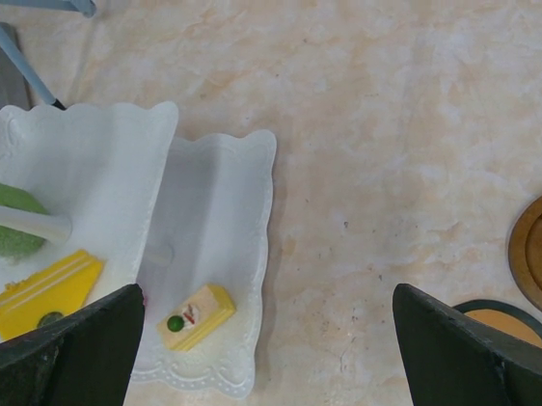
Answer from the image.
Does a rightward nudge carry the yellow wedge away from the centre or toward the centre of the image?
toward the centre
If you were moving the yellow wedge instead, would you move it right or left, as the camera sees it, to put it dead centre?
right
